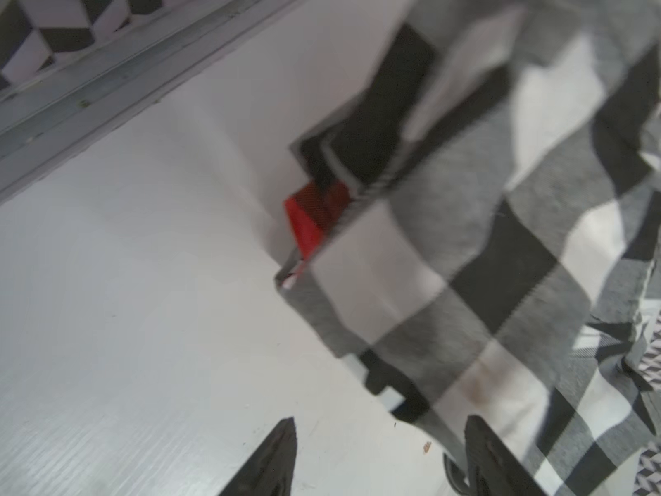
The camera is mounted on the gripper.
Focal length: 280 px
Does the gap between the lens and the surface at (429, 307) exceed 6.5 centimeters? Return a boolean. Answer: True
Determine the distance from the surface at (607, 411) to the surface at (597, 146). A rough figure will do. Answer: ~19 centimeters
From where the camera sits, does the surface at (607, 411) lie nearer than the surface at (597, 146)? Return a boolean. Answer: False
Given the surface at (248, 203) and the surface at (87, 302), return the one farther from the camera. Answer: The surface at (248, 203)
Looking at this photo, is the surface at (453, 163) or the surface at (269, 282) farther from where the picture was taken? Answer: The surface at (269, 282)
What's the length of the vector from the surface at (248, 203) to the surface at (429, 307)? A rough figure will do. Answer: ~15 centimeters
